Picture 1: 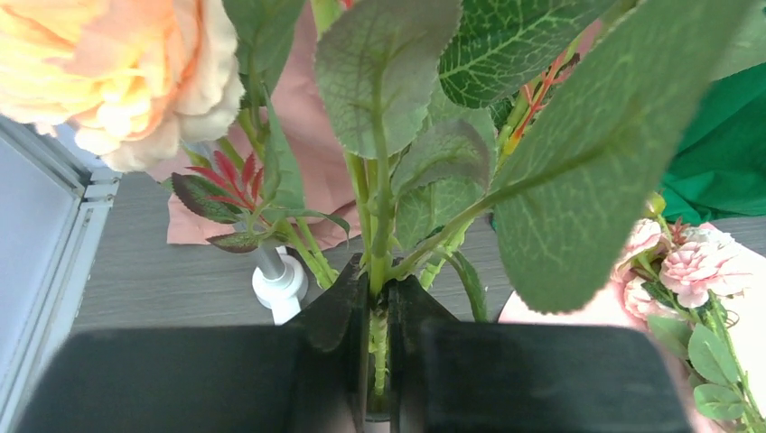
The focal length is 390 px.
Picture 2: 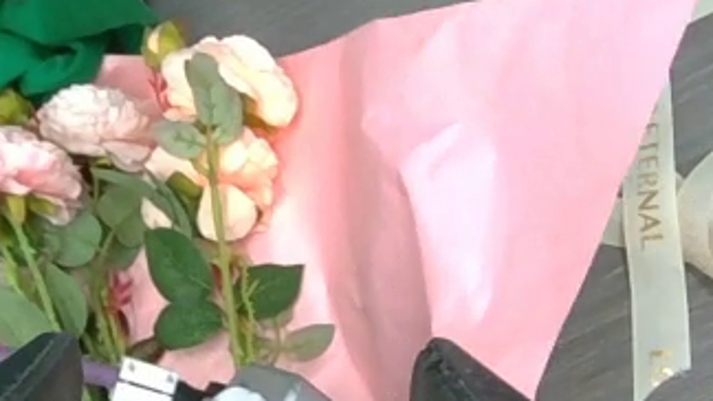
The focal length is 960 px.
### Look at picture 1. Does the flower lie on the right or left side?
Right

